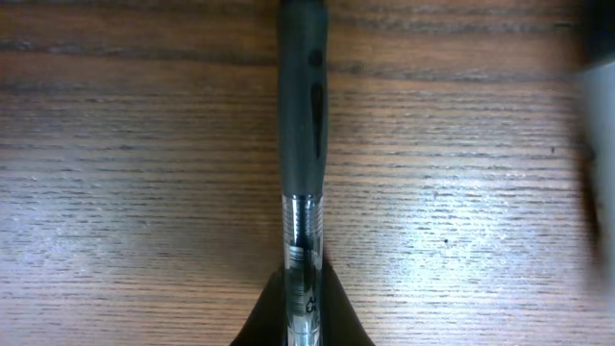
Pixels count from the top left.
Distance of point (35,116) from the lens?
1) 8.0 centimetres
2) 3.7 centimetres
1
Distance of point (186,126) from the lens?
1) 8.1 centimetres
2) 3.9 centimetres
1
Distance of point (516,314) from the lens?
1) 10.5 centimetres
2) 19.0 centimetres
1
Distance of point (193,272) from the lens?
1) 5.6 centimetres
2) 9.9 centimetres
2
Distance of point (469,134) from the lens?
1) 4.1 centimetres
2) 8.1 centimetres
2
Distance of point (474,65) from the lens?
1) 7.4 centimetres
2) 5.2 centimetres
1
